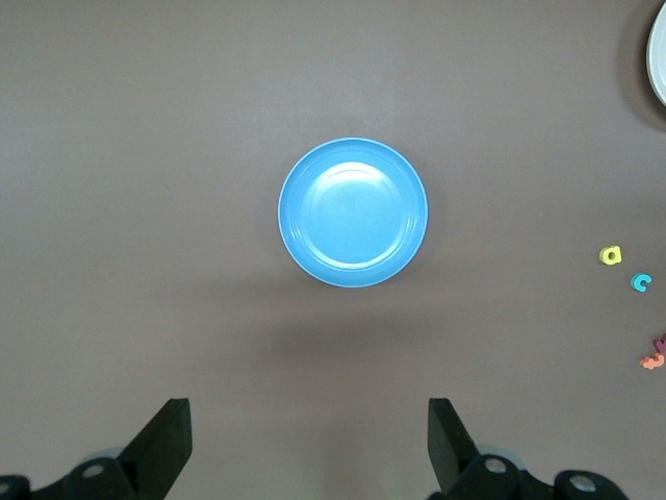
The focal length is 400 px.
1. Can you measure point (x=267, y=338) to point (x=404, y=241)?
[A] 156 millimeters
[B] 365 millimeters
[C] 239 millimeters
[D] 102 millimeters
[C]
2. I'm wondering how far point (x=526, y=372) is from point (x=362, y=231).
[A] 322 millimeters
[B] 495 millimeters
[A]
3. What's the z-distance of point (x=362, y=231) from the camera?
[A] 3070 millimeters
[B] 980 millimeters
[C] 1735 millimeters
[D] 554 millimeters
[D]
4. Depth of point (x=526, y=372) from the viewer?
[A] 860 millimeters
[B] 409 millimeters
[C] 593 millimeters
[C]
